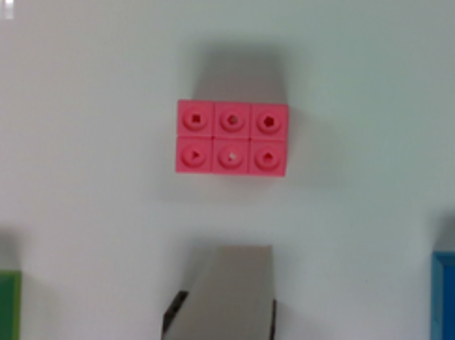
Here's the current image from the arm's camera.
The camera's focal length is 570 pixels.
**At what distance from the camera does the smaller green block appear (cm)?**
32.7

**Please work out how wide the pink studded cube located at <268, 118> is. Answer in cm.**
1.9

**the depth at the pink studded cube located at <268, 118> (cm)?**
30.8

